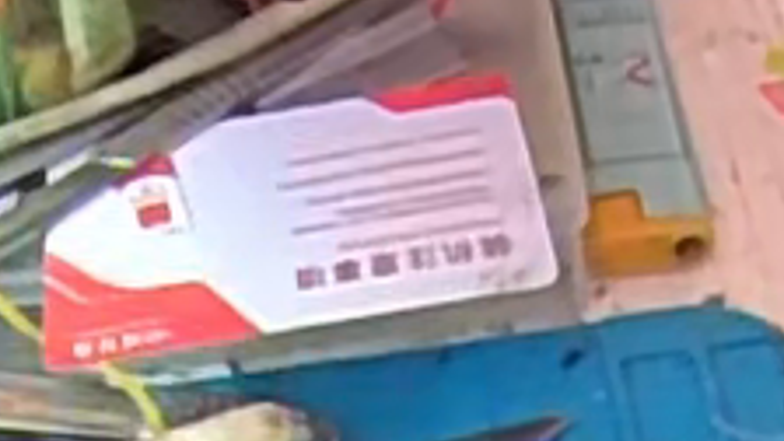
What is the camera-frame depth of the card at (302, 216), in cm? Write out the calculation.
Opposite edges: (43, 265), (539, 179)
Real size across the line of sight ≈ 8.7 cm
Apparent size = √((539 − 43)² + (265 − 179)²) = 503 px
Focal length ≈ 1960 px
Depth = focal length × real size / apparent size = 1960 × 8.7 / 503 = 33.9 cm
